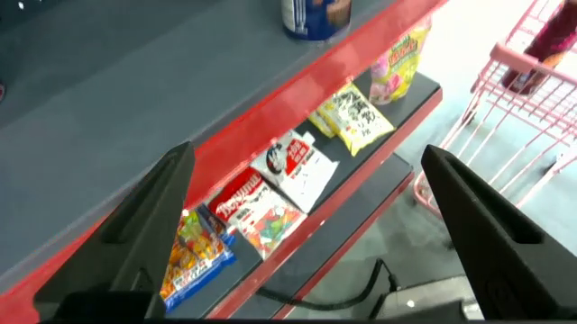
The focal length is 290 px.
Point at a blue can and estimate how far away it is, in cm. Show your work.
Location: (315, 18)
Edges: (283, 20), (349, 20)
Apparent span = 349 − 283 = 66 px
True span ≈ 5.9 cm
Depth = focal length × true span ÷ apparent span = 290 × 5.9 ÷ 66 = 25.9 cm
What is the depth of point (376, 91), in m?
0.720
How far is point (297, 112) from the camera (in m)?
0.269
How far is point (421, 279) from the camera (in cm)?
103.2
